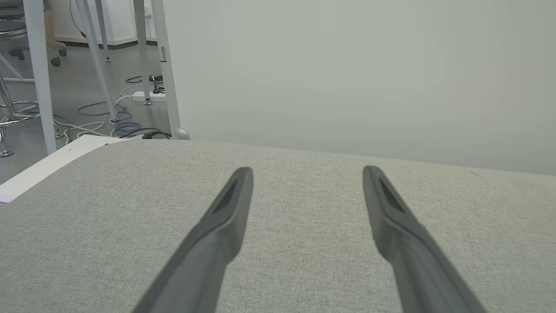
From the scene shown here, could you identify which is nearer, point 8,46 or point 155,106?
point 155,106

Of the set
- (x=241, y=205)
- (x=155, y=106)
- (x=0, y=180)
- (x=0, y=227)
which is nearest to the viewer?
(x=241, y=205)

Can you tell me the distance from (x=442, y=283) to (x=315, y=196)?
0.288 metres

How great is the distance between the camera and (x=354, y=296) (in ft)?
0.765

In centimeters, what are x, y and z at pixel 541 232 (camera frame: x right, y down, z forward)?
(30.8, 9.0, 29.9)

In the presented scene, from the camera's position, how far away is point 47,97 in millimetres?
970

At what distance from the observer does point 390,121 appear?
652 mm

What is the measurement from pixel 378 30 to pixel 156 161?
1.596ft

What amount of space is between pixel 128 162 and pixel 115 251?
0.184m

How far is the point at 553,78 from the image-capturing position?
53.0cm

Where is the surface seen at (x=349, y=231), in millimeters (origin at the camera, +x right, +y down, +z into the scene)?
(77, 80, 296)

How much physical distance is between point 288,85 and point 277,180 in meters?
0.345

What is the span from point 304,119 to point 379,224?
0.622 metres

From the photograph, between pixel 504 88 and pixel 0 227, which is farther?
pixel 504 88

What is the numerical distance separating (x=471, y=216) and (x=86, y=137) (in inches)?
40.25

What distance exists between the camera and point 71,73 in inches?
84.37

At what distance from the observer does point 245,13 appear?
596mm

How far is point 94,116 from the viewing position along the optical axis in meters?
1.476

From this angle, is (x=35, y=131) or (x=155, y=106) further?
(x=155, y=106)

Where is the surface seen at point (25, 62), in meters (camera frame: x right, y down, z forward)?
(-1.984, -0.741, 2.236)

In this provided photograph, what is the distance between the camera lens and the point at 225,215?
0.263ft

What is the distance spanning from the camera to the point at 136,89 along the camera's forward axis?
1.885 meters

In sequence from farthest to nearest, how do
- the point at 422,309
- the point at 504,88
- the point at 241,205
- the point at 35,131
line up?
the point at 35,131, the point at 504,88, the point at 241,205, the point at 422,309
